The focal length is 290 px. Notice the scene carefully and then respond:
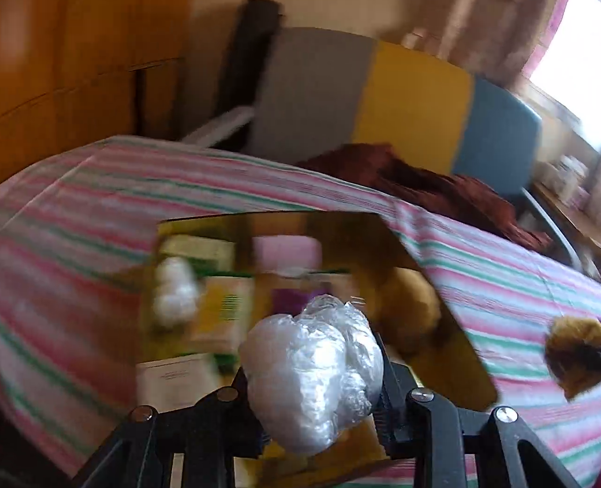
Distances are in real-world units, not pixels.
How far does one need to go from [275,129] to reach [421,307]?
93.2 centimetres

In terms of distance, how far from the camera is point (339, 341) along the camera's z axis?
93mm

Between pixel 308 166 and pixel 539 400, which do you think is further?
pixel 308 166

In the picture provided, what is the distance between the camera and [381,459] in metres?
0.16

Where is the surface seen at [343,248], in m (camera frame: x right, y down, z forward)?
(0.057, 0.006, 0.382)

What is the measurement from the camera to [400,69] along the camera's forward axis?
0.84 m

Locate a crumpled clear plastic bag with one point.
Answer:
(310, 376)

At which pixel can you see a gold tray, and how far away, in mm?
(451,343), 241 mm

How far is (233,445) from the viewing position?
0.06 metres

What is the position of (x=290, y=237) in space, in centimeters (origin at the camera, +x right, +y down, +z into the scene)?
(-1.1, -0.7, 32.7)

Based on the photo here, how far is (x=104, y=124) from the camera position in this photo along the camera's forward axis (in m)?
0.80

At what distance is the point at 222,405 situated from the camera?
71mm

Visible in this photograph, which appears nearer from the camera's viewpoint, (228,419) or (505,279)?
(228,419)

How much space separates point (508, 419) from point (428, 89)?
1.07 m

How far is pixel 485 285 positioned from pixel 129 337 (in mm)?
480

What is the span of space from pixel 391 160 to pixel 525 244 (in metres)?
0.39

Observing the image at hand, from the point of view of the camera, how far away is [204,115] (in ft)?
4.18

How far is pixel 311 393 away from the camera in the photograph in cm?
7.2

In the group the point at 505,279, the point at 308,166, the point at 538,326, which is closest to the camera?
the point at 538,326
